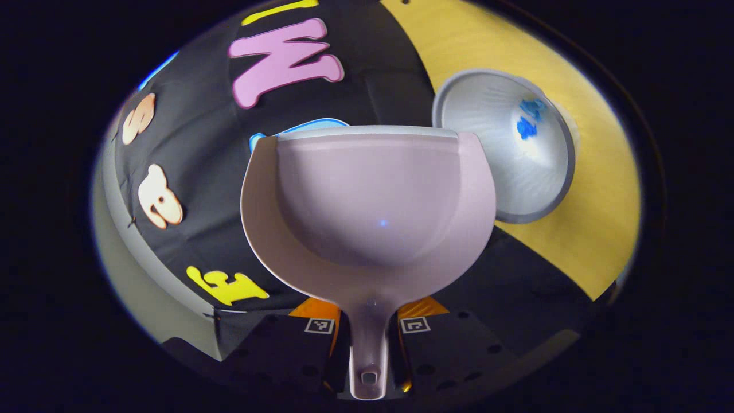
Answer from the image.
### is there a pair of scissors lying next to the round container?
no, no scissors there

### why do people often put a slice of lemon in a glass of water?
it gives the water a fresh, slightly tangy taste.

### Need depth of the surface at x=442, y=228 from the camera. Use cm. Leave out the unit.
15

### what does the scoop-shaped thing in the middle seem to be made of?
smooth, hard plastic

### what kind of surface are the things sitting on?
they're on a black and yellow surface with colourful letters on it.

